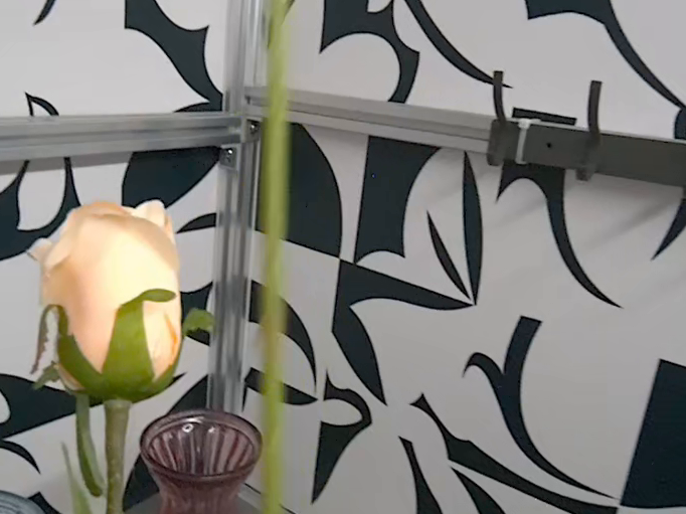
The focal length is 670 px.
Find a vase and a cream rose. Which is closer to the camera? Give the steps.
Vase: pixel (202, 446), depth ≈ 54.5 cm
Cream rose: pixel (108, 258), depth ≈ 20.1 cm
Depths: 20.1 < 54.5
Closer to the camera: cream rose
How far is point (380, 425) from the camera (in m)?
0.760
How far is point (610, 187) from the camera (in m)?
0.569
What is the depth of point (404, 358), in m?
0.725
